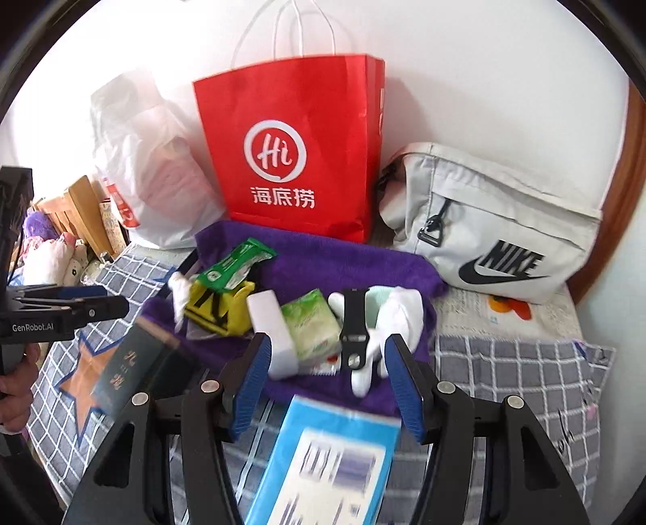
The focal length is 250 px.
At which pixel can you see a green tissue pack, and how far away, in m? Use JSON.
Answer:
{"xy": [313, 324], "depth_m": 0.242}

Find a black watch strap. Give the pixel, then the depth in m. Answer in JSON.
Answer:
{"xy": [353, 324], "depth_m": 0.238}

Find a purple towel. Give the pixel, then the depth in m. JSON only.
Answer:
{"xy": [323, 258], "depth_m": 0.348}

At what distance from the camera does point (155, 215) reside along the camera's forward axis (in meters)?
0.311

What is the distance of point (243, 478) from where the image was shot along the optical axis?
16.8 cm

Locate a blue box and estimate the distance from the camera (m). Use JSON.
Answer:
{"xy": [335, 456], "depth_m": 0.144}

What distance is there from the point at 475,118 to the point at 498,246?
202mm

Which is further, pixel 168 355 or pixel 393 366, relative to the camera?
pixel 168 355

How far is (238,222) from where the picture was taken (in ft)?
1.240

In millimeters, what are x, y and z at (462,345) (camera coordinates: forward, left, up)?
(257, -159, -84)

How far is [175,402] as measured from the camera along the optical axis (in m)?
0.066

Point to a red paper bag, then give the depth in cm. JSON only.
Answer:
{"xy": [291, 153], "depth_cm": 27.0}

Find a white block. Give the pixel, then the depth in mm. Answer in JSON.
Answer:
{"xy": [270, 326], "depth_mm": 225}

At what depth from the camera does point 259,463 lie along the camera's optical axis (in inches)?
7.11

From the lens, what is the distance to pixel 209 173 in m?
0.398

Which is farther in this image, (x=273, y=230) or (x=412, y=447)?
(x=273, y=230)

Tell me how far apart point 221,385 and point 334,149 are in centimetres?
25.9

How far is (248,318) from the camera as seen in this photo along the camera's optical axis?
27.1 centimetres

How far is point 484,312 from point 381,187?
234mm

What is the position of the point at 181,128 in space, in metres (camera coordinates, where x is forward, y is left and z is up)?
(0.354, 0.282, 0.282)

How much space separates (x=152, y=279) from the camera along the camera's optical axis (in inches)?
13.65

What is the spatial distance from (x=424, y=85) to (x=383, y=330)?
1.110ft

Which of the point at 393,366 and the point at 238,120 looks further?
the point at 238,120
